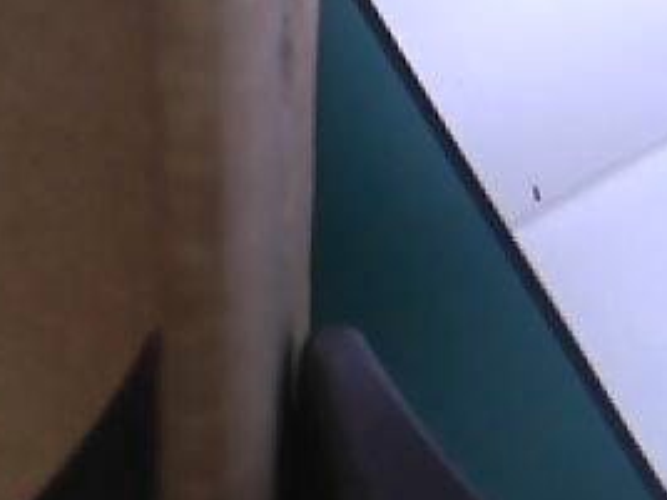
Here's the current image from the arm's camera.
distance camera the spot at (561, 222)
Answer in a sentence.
It's about 31.5 cm away.
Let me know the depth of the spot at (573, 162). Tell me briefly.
Looks like 31.9 cm.
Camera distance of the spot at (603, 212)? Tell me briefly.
31.4 cm from the camera.
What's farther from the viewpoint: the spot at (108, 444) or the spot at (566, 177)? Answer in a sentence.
The spot at (566, 177) is deeper.
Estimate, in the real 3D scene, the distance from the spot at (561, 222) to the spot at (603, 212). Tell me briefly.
1.1 cm or so.
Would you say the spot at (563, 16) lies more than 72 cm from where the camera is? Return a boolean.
False
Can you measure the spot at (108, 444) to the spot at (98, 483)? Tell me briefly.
Approximately 0.6 cm.
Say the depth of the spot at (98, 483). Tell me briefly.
Roughly 9.0 cm from the viewpoint.
